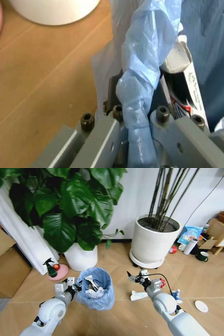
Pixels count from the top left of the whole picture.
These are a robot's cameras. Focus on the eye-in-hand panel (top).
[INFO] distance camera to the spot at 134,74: 10 cm.
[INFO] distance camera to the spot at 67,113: 42 cm.
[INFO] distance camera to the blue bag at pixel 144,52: 10 cm.
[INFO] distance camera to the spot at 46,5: 45 cm.
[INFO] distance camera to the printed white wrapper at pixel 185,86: 15 cm.
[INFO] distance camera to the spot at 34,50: 47 cm.
